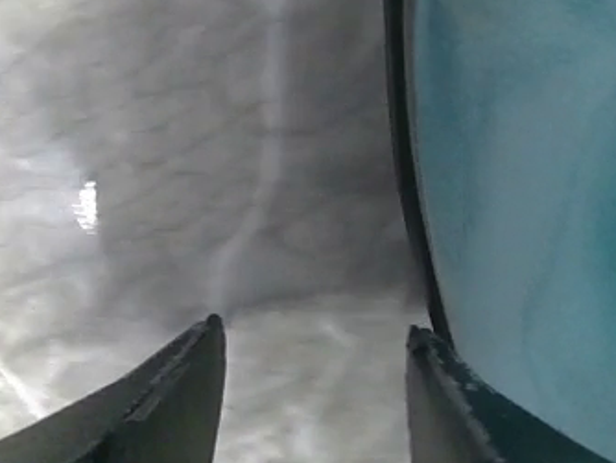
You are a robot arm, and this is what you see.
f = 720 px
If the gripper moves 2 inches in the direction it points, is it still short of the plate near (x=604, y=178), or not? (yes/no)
No
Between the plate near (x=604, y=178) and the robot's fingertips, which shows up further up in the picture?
The plate near (x=604, y=178)
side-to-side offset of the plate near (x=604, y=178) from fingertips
2.3 inches to the right
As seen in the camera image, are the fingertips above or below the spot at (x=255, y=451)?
Above
